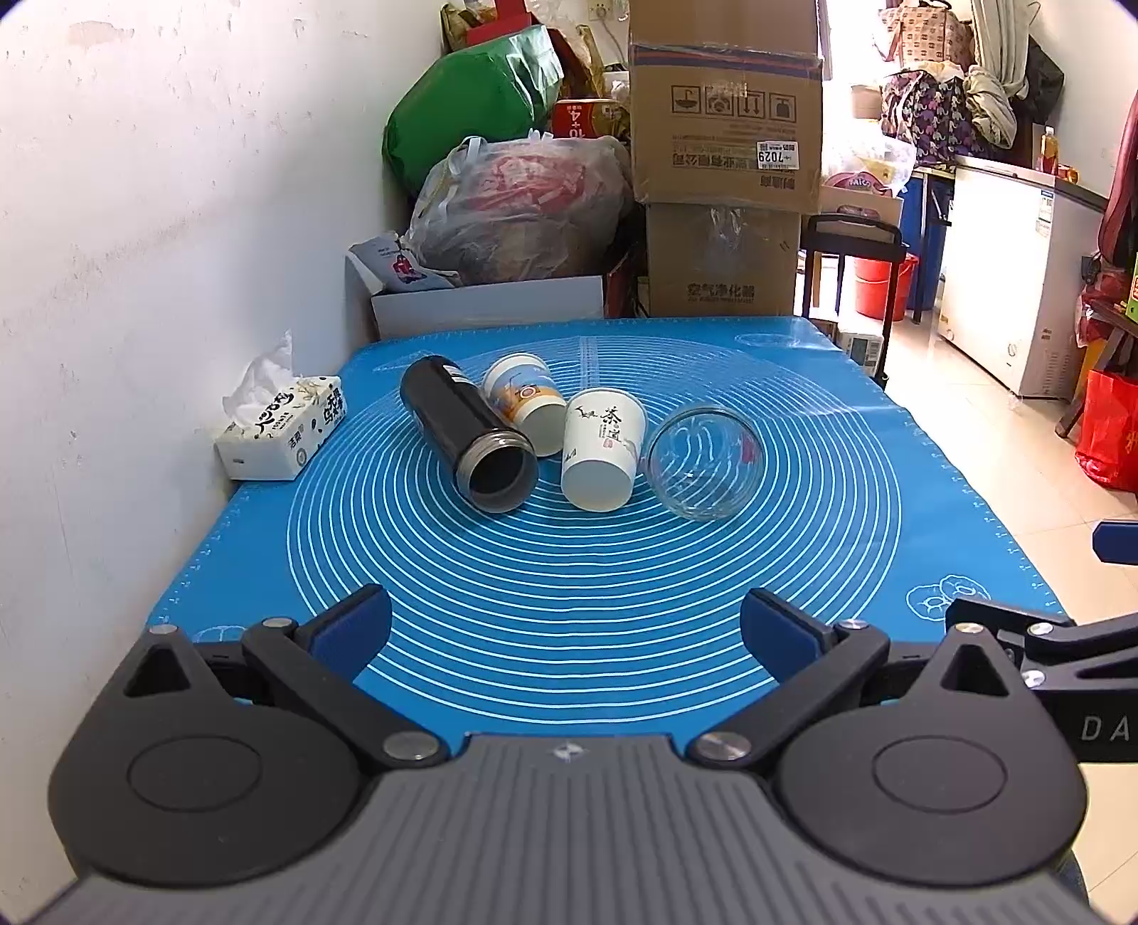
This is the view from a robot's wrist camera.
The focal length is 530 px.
How far are the tissue pack located at (x=302, y=415) and the black flask located at (x=491, y=460) from each other? [inches] Answer in a sentence.
A string stretched from the tissue pack located at (x=302, y=415) to the black flask located at (x=491, y=460) would measure 8.5 inches.
I'd like to know which is nearer the camera: the tissue pack or the black flask. Answer in a sentence.
Of the black flask and the tissue pack, the one nearer the lens is the black flask.
The white paper cup located at (x=606, y=422): how long? [inches] Answer in a sentence.
The estimate for the length of the white paper cup located at (x=606, y=422) is 3.8 inches.
Find the depth of the white paper cup located at (x=606, y=422). [inches] Answer in a sentence.
The white paper cup located at (x=606, y=422) sits 15.2 inches from the camera.
To grasp the white paper cup located at (x=606, y=422), what opening width is needed? [inches] Answer in a sentence.
The true width of the white paper cup located at (x=606, y=422) is 2.1 inches.
the black flask how wide
[inches] Tell me briefly.
The breadth of the black flask is about 2.1 inches.
